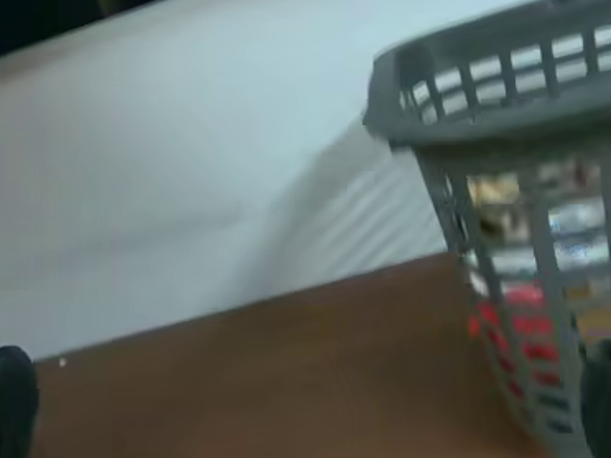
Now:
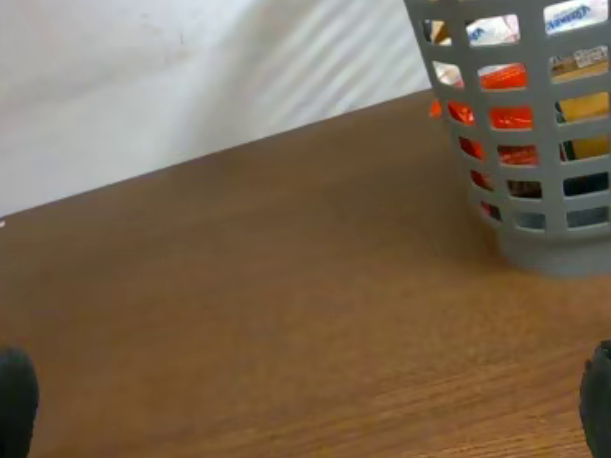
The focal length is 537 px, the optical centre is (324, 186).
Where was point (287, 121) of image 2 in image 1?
[328, 272]
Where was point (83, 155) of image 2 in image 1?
[142, 299]
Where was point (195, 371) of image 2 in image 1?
out of view
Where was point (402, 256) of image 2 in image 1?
[442, 429]
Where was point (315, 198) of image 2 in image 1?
[359, 360]
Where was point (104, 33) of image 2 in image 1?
[172, 198]
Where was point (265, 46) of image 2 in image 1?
[311, 210]
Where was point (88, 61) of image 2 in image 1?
[156, 220]
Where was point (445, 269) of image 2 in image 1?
[481, 447]
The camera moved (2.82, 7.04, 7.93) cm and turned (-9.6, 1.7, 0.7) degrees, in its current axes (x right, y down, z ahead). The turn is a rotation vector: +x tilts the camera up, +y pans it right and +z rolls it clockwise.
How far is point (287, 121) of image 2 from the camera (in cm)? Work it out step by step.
In image 1: (328, 272)
Lens distortion: small
With the camera's turn undone = (328, 272) rotated by (9.6, -1.7, -0.7) degrees = (313, 181)
Parallax in y = 181 - 121 = 60 px
Pixels from centre = 181 - 186 = -5 px
Depth = (focal length * move down - pixels from centre * move ahead) / parallax = (537 * 7.04 - (-5) * 7.93) / 60 = (3780.48 - (-39.65)) / 60 = 3820.13 / 60 = 63.7 cm
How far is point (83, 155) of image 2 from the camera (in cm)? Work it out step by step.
In image 1: (142, 299)
Lens distortion: small
With the camera's turn undone = (142, 299) rotated by (9.6, -1.7, -0.7) degrees = (129, 210)
Parallax in y = 210 - 155 = 55 px
Pixels from centre = 210 - 186 = 24 px
Depth = (focal length * move down - pixels from centre * move ahead) / parallax = (537 * 7.04 - 24 * 7.93) / 55 = (3780.48 - 190.32) / 55 = 3590.16 / 55 = 65.3 cm
